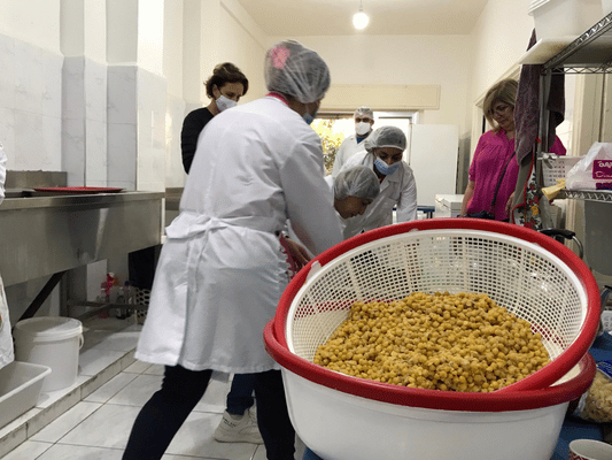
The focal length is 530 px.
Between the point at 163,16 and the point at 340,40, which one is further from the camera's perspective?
the point at 340,40

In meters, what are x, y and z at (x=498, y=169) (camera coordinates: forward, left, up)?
(2.51, -0.92, 0.29)

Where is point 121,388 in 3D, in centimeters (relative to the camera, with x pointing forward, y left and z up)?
(247, 87, -74)

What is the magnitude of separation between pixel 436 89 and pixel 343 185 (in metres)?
4.61

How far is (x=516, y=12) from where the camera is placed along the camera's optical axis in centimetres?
385

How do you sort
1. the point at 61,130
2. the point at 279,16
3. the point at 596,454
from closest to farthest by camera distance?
1. the point at 596,454
2. the point at 61,130
3. the point at 279,16

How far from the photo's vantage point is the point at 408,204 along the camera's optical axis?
291 cm

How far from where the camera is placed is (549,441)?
1.96 ft

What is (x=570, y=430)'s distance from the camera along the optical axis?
837mm

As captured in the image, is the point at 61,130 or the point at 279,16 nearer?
the point at 61,130

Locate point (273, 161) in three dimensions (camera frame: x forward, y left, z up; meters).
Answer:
(1.30, 0.08, 0.17)

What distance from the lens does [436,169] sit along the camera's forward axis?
5.93 meters

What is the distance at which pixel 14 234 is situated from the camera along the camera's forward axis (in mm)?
1914

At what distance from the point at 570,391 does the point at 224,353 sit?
91cm

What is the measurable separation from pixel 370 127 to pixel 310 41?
128 inches

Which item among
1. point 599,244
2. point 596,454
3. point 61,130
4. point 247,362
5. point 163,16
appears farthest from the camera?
point 163,16

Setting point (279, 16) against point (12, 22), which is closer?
point (12, 22)

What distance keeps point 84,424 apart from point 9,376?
36 cm

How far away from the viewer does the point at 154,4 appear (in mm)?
3409

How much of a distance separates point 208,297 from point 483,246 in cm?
72

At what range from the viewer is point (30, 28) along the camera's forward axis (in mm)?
2702

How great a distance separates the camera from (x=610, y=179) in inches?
54.8

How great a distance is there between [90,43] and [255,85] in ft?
11.6
